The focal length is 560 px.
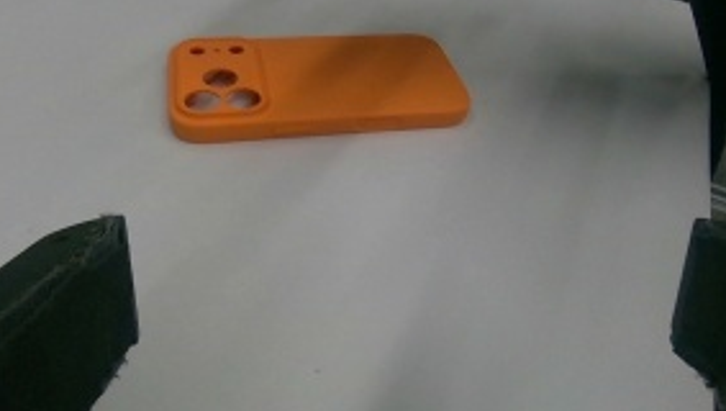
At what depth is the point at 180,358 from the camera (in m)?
0.189

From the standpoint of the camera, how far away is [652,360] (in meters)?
0.212

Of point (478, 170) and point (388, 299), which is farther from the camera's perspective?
point (478, 170)

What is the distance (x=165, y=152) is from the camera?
0.254 metres

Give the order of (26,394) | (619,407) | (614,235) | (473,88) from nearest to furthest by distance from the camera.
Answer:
(26,394), (619,407), (614,235), (473,88)

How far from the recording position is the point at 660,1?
0.428 meters

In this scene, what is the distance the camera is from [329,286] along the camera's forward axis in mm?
216

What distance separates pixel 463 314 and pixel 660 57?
26.2 centimetres

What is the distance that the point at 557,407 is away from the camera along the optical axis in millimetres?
195

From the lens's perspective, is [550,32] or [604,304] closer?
[604,304]

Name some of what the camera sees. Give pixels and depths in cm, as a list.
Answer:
- case (316, 86): 28.4 cm

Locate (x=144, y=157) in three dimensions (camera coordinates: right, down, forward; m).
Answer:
(-0.099, -0.021, 0.250)

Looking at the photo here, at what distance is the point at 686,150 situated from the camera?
1.002 feet

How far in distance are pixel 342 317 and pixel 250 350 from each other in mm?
36

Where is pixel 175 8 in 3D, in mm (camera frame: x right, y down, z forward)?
(-115, -120, 338)

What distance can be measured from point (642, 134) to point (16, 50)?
0.343 meters

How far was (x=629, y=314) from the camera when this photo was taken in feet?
0.740

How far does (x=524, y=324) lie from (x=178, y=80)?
0.195m
